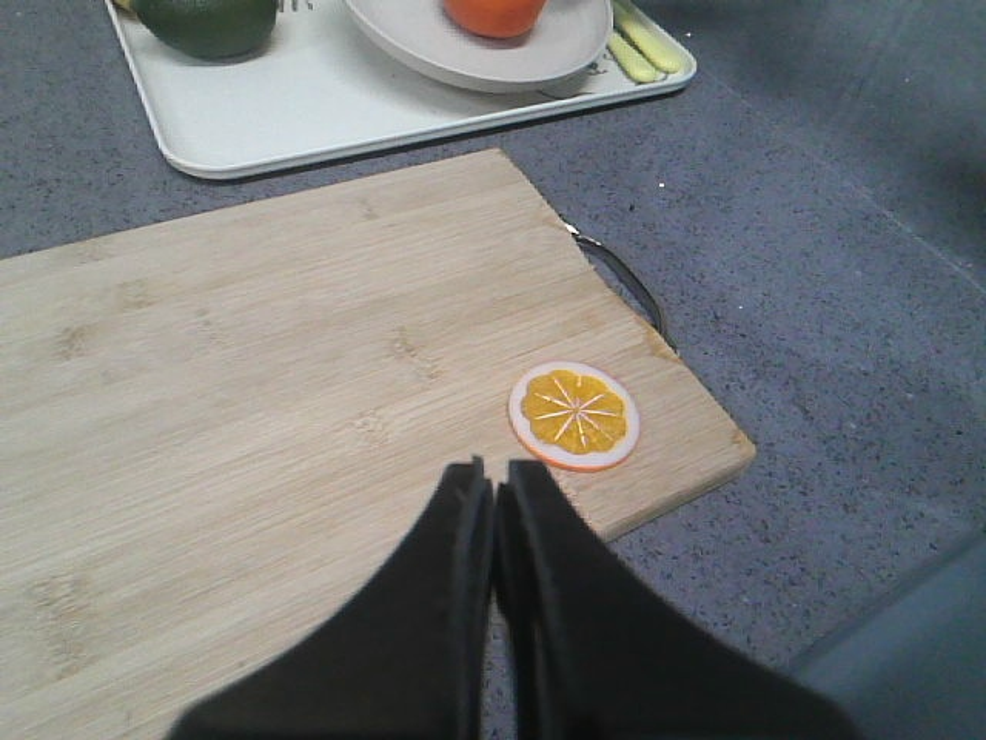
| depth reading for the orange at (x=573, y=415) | 328 mm |
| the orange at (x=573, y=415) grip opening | 57 mm |
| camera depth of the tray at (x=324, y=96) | 493 mm |
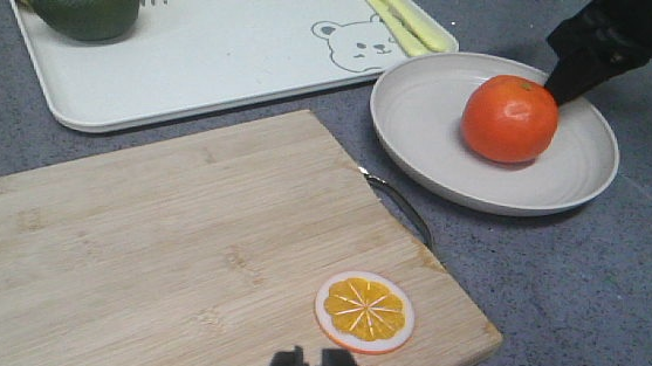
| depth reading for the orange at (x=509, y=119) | 429 mm |
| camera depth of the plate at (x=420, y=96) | 507 mm |
